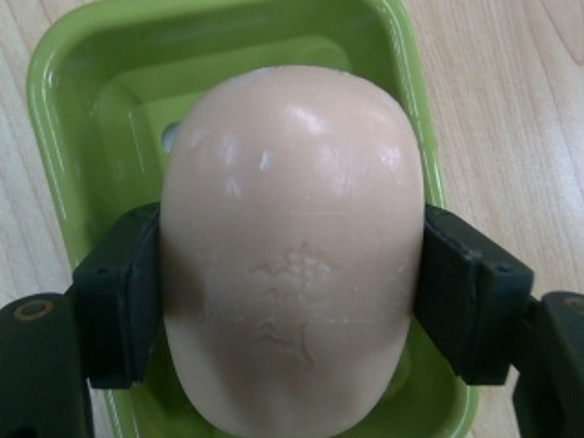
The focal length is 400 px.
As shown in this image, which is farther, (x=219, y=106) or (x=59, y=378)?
(x=219, y=106)

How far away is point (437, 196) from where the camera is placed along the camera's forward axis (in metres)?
0.10

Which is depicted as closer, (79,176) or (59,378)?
(59,378)

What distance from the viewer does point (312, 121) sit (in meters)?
0.07

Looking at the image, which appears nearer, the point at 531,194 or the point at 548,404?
the point at 548,404

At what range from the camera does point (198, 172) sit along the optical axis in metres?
0.07

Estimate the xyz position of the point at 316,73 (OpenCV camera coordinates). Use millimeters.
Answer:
(5, -29, 78)

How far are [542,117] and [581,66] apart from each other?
2.3 cm

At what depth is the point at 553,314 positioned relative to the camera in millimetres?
67

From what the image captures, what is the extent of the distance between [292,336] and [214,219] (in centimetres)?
2.8

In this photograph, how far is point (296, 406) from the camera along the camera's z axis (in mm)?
83

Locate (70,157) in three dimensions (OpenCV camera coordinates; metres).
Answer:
(-0.050, -0.014, 0.086)

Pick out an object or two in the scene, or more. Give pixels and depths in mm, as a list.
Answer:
- pale pink soap bar [291,238]: 73 mm
- green soap dish [68,137]: 86 mm

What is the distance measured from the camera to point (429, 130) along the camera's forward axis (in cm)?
10.4

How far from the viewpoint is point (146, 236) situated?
0.258 feet

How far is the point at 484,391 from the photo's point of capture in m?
0.14

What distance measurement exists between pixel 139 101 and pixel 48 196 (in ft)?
0.14

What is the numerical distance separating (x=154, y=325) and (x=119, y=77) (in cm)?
6.8
